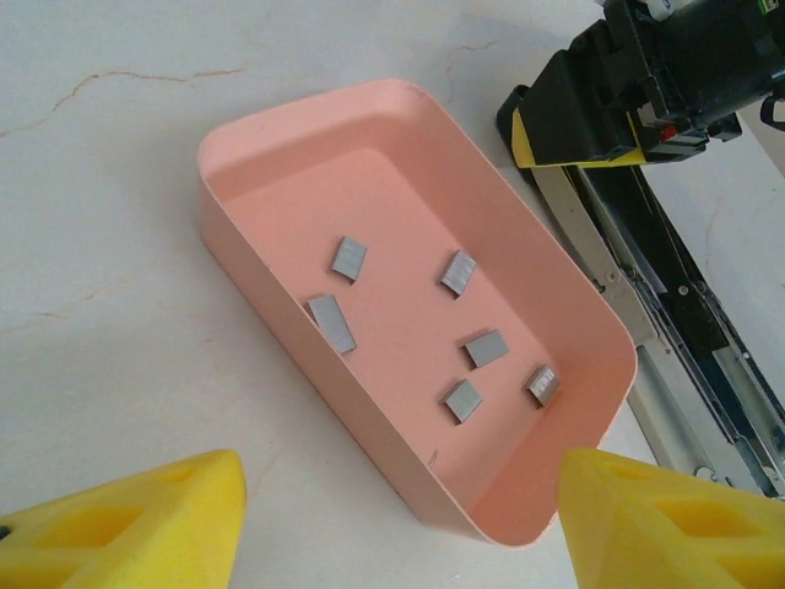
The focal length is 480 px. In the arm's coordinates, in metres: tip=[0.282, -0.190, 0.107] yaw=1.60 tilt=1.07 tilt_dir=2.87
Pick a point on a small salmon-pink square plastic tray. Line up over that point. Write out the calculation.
Small salmon-pink square plastic tray: pixel (369, 162)
Where the gripper would land: (275, 520)
Offset right in the picture ≈ 0.027 m
Offset up in the picture ≈ 0.173 m
Picture right, in the arm's axes = (cos(yaw), sin(yaw)) = (cos(1.60), sin(1.60)) = (-0.029, 1.000)
Picture up, in the arm's axes = (-sin(yaw), cos(yaw)) = (-1.000, -0.029)
Move = offset right × picture right + offset up × picture up = 0.027 × (-0.029, 1.000) + 0.173 × (-1.000, -0.029) = (-0.174, 0.022) m
Goal = tip + move = (0.282, -0.190) + (-0.174, 0.022) = (0.108, -0.168) m
Distance to move = √((-0.174)² + 0.022²) = 0.175 m
Lined up before the move (within 0.02 m)? 0.175 ≥ 0.02, so no
